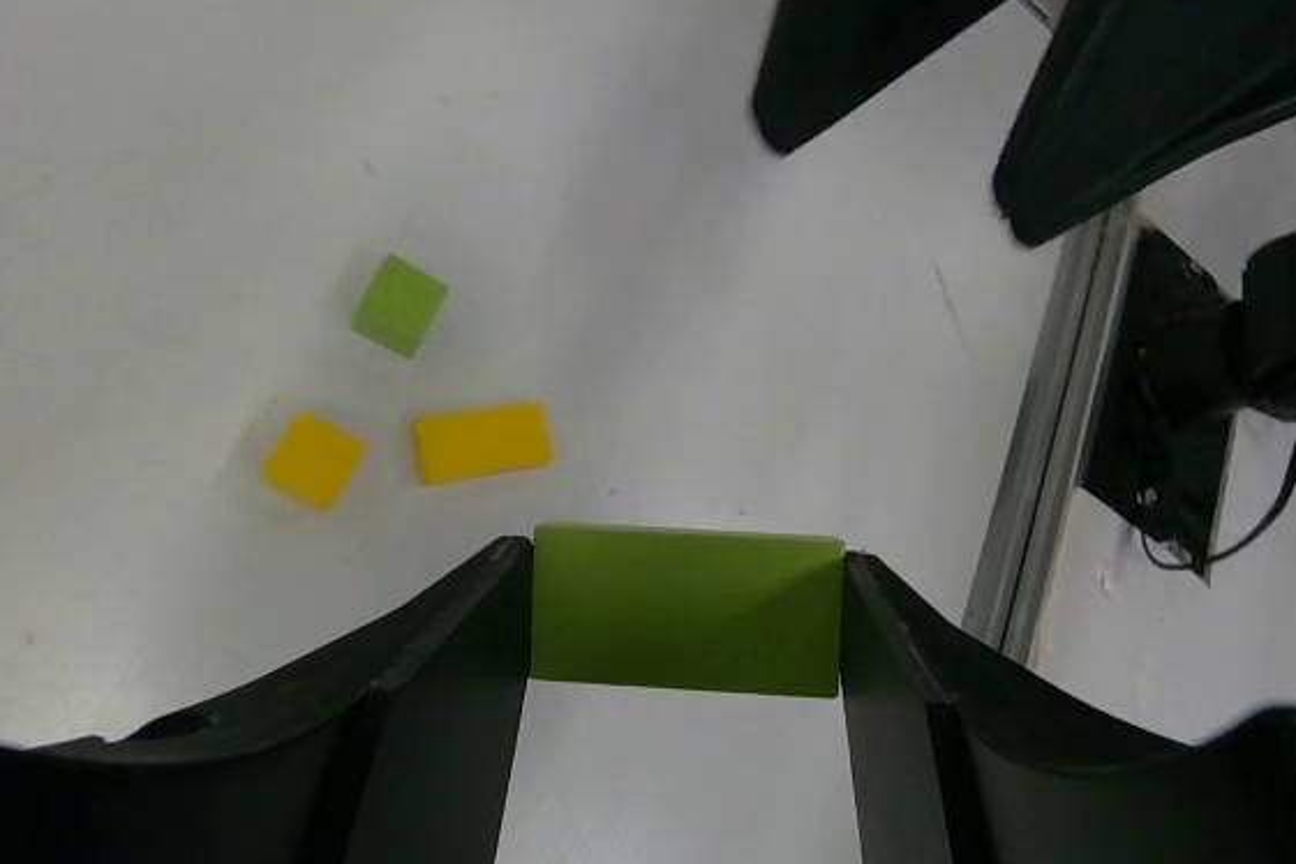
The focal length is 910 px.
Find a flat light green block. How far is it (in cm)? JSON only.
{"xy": [687, 611], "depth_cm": 14.5}
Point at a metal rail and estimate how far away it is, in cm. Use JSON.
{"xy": [1049, 400], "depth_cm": 52.2}
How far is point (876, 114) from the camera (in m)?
0.498
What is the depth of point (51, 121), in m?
0.308
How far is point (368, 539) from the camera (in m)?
0.332
